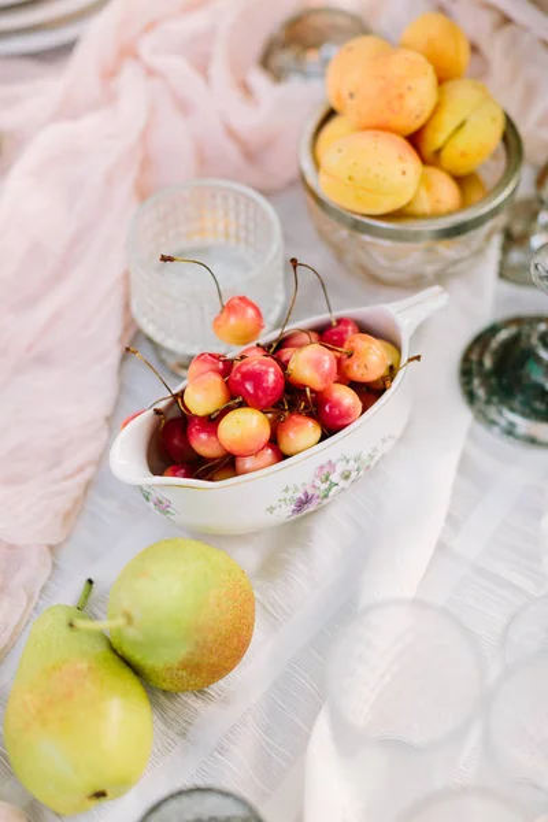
Of the green pear at (181, 614) and the glass bowl at (403, 234), the more distant from the viewpoint is the glass bowl.
In camera coordinates, the glass tumbler at (211, 243) has a depth of 82.0 cm.
The pile of cherries at (269, 392) sits 65.4 cm from the camera.
Looking through the camera, the surface at (100, 402) is about 75.2 cm away.
The white ceramic bowl at (296, 470) is at a depth of 65.4 cm.
The distance from the camera to the pile of apricots at (406, 125) is 73.3 cm.
The distance from the camera to the surface at (0, 350) exceeds that to the surface at (48, 647) by 15.1 cm.
The camera depth at the surface at (384, 318) is 70.4 cm.
